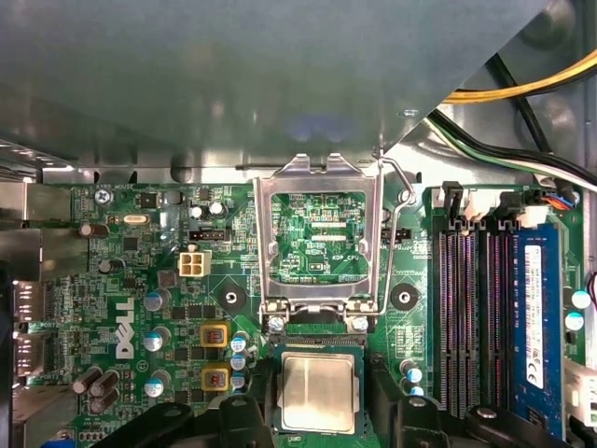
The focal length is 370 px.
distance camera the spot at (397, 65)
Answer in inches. 2.7 in
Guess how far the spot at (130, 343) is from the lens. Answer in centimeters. 15.9 cm
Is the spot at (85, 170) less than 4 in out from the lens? No
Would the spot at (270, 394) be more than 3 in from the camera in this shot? Yes
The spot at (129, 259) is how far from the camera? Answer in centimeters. 16.0 cm
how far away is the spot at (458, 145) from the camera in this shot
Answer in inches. 6.1 in
